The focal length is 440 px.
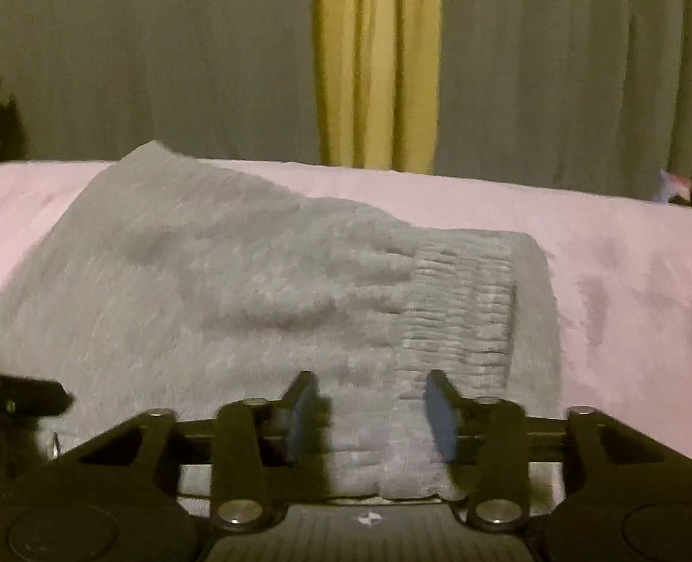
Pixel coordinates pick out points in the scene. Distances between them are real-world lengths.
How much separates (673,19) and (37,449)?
148.6cm

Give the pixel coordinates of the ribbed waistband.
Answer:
[460,317]

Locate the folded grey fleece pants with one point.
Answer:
(222, 306)

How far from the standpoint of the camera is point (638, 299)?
0.882 ft

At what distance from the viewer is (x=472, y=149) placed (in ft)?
3.849

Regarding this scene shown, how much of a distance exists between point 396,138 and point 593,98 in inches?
23.08

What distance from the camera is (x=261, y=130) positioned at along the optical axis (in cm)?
117.0

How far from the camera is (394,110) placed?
3.668ft

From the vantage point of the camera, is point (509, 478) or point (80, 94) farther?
point (80, 94)

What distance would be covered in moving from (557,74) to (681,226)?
82.4 cm

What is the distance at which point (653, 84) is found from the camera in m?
0.936

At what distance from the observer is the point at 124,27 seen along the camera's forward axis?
3.348 feet

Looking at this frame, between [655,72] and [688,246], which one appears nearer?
[688,246]

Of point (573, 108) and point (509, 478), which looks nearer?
point (509, 478)

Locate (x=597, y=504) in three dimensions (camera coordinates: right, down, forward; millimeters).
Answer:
(38, 34, 52)

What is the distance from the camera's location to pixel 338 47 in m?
1.031

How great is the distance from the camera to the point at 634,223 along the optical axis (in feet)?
1.240

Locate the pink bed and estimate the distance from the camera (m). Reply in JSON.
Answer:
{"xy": [687, 306], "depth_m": 0.258}

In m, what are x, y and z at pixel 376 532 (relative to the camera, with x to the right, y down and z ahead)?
(0.004, 0.035, 0.054)

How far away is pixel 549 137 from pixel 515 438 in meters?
1.241
